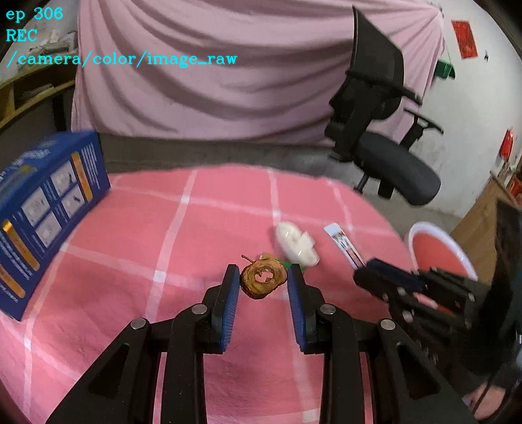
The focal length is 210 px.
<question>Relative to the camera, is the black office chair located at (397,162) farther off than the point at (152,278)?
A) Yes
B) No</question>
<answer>A) Yes</answer>
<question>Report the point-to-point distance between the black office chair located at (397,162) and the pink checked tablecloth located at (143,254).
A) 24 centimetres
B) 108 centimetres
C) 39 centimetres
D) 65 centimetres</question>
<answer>D) 65 centimetres</answer>
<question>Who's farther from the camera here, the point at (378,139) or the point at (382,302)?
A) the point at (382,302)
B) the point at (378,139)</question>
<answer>B) the point at (378,139)</answer>
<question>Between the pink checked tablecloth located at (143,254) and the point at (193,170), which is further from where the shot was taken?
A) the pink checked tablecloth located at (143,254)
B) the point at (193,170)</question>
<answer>B) the point at (193,170)</answer>
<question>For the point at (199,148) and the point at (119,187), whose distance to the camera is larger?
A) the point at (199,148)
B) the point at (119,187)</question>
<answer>A) the point at (199,148)</answer>
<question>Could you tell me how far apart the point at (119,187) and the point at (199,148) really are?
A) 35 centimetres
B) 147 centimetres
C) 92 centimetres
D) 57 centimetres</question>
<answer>C) 92 centimetres</answer>
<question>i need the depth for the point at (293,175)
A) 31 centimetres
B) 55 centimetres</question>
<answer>A) 31 centimetres</answer>
